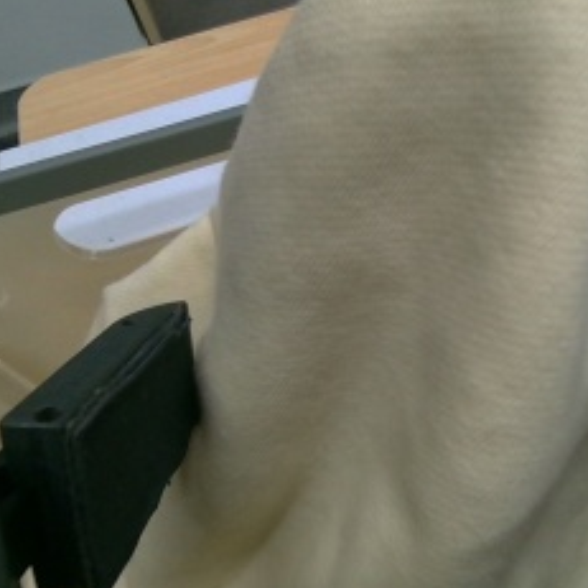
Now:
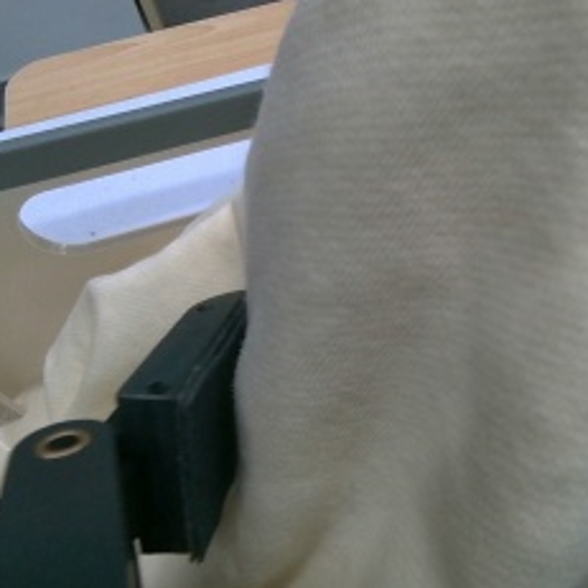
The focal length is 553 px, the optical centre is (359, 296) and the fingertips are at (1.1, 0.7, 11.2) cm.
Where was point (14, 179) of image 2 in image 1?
[43, 196]
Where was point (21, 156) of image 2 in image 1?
[48, 176]
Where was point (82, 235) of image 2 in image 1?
[104, 242]
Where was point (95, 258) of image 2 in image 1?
[120, 262]
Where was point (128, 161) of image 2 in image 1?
[144, 176]
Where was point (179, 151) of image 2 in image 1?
[188, 166]
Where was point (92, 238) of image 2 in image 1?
[113, 244]
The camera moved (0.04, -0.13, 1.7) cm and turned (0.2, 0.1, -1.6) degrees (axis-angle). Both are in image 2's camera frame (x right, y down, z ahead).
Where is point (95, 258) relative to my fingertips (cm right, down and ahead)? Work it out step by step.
Same point in image 1: (120, 262)
Lens distortion: small
Without the rotation = (120, 262) rotated by (-0.2, -0.1, 1.6) degrees = (120, 257)
Shift in x = 120 − 95 = 25 px
Pixels from centre = 120 − 359 = -239 px
Depth = (focal length × move right − pixels from centre × move ahead) / shift = (553 × 0.04 − (-239) × 1.7) / 25 = (22.12 − (-406.3)) / 25 = 428.42 / 25 = 17.1 cm
Right of the camera = (x − centre x) × depth / focal length = (95 − 359) × 17.1 / 553 = -8.2 cm
Down from the camera = (y − centre y) × depth / focal length = (258 − 296) × 17.1 / 553 = -1.2 cm
From the fingertips = (right, down, depth) − fingertips = (-8.2, -1.2, 17.1) − (1.1, 0.7, 11.2) = (-9.3, -1.9, 5.9) cm
Between the fingers? no
